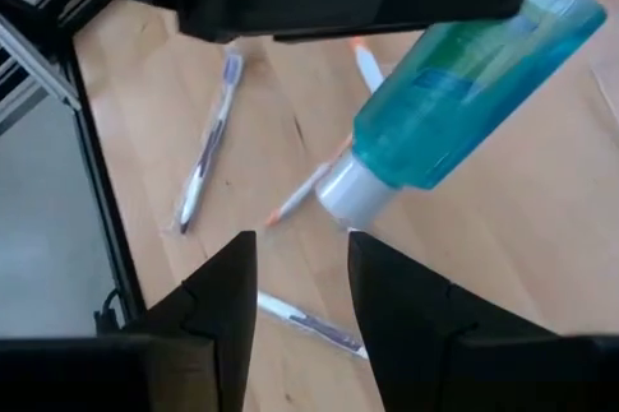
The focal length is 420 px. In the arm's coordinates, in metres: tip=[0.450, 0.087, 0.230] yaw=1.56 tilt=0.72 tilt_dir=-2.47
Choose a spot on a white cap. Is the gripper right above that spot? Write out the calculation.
White cap: pixel (354, 193)
Going straight down, the gripper lands at: (434, 253)
Offset right in the picture ≈ 0.007 m, after correcting for the viewing angle (in raw pixels, the point is left of the landing spot)
Offset up in the picture ≈ 0.017 m
Picture right, in the arm's axes = (cos(yaw), sin(yaw)) = (cos(1.56), sin(1.56)) = (0.011, 1.000)
Picture up, in the arm's axes = (-sin(yaw), cos(yaw)) = (-1.000, 0.011)
Move = offset right * picture right + offset up * picture up = 0.007 * (0.011, 1.000) + 0.017 * (-1.000, 0.011) = (-0.017, 0.007) m
Goal = tip + move = (0.450, 0.087) + (-0.017, 0.007) = (0.433, 0.094) m
Distance to move = sqrt((-0.017)^2 + 0.007^2) = 0.018 m
Lined up (within 0.02 m)? 0.018 < 0.02, so yes
